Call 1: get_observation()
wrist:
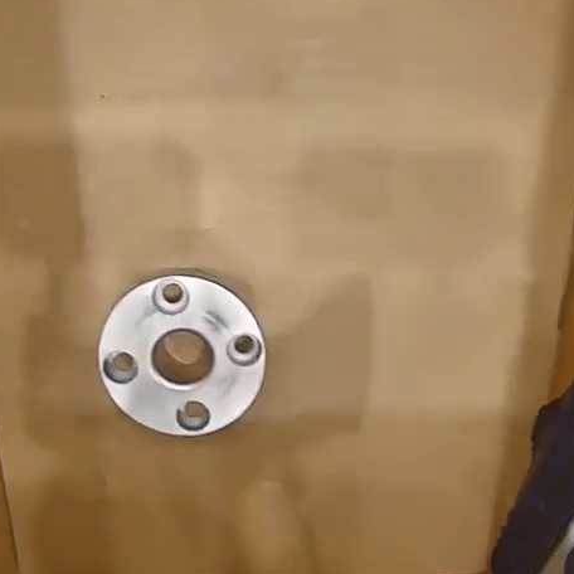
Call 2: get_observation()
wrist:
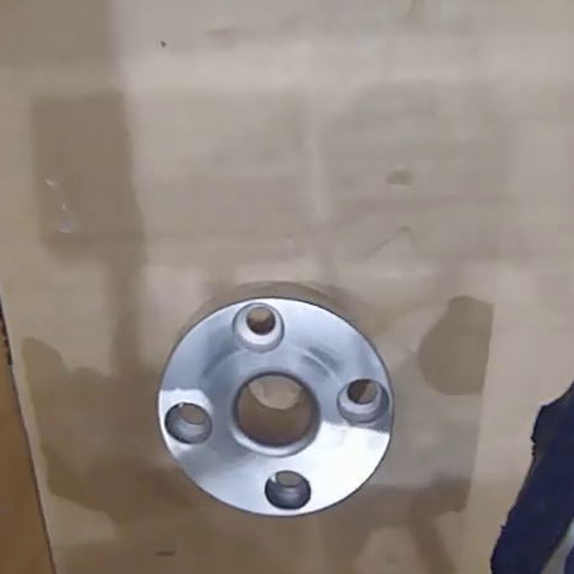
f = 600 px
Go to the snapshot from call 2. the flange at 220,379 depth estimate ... 14.3 centimeters
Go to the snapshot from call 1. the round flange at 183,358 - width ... 5.6 centimeters
